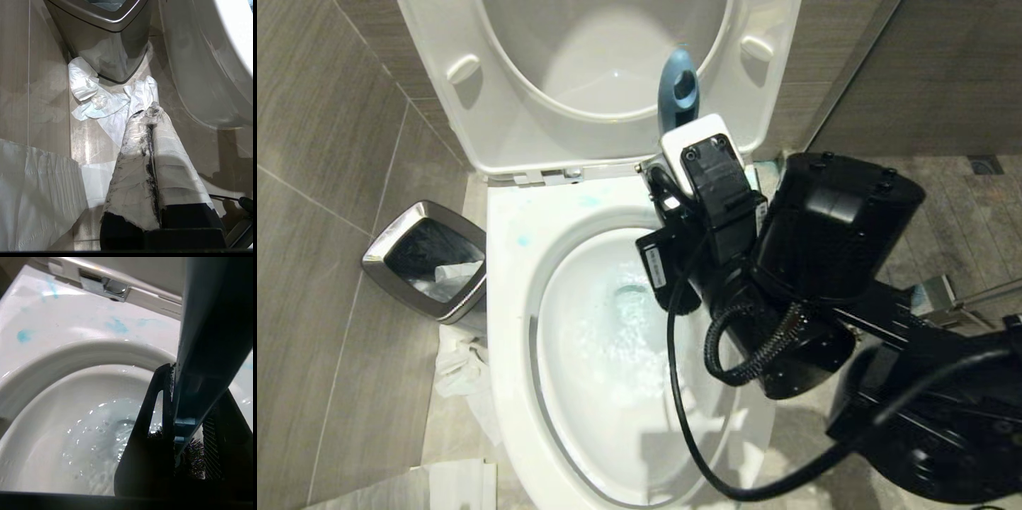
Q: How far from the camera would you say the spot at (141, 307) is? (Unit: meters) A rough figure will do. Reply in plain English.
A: About 0.30 m.
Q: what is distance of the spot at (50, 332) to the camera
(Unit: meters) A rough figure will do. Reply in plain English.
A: About 0.29 m.
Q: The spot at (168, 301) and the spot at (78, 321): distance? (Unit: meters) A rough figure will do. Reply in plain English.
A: Around 0.11 m, point to point.
